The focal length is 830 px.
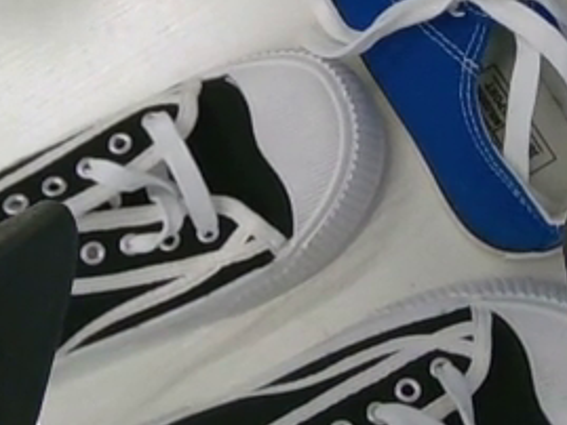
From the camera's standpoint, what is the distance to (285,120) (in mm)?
337

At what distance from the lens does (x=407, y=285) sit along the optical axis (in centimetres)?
36.4

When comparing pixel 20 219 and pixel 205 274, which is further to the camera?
pixel 205 274

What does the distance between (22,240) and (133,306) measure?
0.679 feet

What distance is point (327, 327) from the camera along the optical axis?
14.47 inches

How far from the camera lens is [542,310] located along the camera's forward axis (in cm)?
31.5

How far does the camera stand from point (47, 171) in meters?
0.32

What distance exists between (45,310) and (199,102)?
0.21m

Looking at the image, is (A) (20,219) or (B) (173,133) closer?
(A) (20,219)

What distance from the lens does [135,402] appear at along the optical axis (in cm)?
37.9

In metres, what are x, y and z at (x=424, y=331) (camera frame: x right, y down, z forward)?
(0.054, 0.045, 0.319)

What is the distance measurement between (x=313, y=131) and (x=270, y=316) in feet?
0.29

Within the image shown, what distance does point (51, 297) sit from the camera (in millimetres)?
144

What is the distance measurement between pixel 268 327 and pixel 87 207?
0.331 ft

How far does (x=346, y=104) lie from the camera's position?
33.4cm

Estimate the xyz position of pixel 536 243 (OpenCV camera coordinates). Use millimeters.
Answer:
(93, 11, 303)

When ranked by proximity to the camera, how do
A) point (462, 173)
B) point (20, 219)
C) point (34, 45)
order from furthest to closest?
point (34, 45), point (462, 173), point (20, 219)

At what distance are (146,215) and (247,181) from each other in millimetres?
42

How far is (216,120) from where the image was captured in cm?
33.9

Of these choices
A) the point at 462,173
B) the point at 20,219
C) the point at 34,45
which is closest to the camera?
the point at 20,219

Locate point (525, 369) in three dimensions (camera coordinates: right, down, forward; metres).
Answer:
(0.091, 0.058, 0.311)

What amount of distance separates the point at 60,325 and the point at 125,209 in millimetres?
180

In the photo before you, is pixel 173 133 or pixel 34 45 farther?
pixel 34 45
